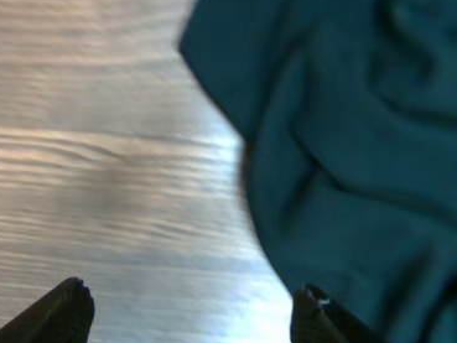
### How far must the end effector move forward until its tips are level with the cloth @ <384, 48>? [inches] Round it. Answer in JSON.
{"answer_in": 7}

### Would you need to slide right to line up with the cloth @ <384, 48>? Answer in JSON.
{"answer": true}

